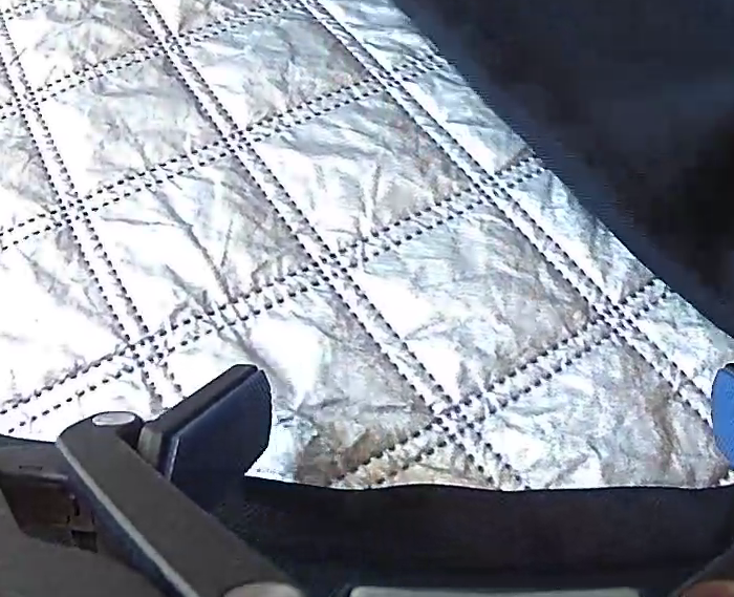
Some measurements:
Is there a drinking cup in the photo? No, there isn't one.
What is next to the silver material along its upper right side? Dark fabric or a dark surface is next to the silver material there.
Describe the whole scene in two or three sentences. A shiny, crinkled silver material with stitched quilting lines fills most of the view, bordered by dark fabric. Parts of a dark gripper reach in along the bottom, and a bit of blue shows at the right edge.
Judging from the image, how far is the point @ (495, 511) from the spot at (391, 398)? A rough figure will do. 4 cm
